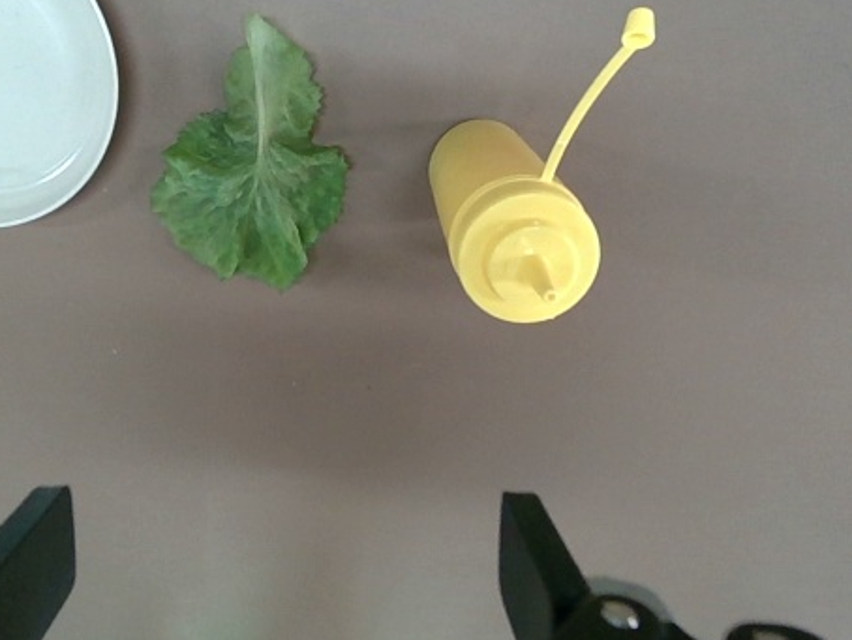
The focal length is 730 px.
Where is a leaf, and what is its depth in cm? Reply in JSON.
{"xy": [248, 194], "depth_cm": 46.2}
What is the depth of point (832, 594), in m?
0.576
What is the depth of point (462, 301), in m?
0.502
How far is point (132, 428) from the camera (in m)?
0.549
